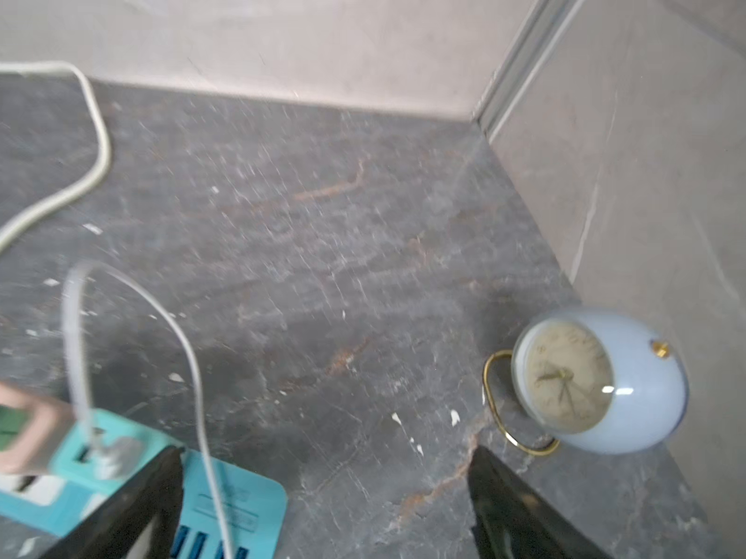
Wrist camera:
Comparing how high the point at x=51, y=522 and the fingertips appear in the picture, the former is lower.
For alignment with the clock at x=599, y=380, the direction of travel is right.
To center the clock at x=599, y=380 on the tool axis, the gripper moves 168 mm to the right and 53 mm down.
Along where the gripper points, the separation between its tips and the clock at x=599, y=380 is 90 mm.
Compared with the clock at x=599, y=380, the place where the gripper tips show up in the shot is lower.
